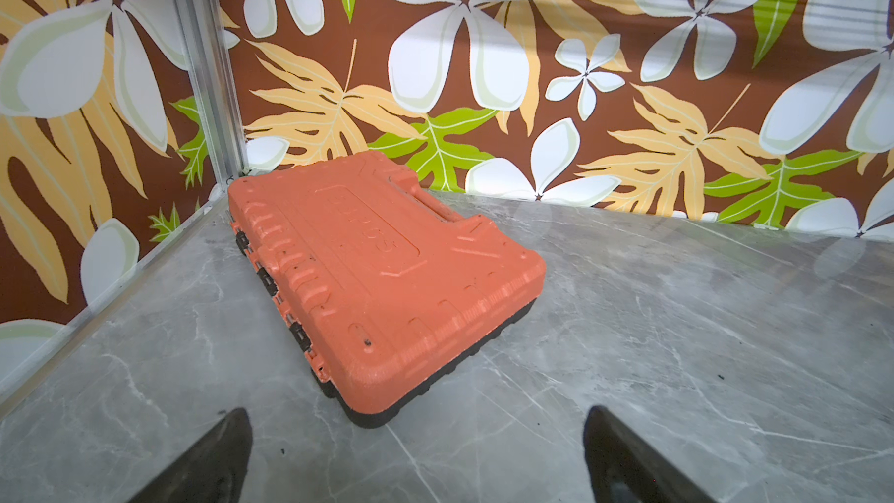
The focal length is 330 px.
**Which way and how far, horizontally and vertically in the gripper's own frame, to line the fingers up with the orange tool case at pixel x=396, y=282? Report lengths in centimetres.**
1.2 centimetres left; 4.8 centimetres down

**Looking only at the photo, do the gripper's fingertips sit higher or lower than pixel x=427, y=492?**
higher

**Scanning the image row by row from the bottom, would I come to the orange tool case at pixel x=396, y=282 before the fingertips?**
no

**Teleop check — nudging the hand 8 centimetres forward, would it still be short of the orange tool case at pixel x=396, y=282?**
yes

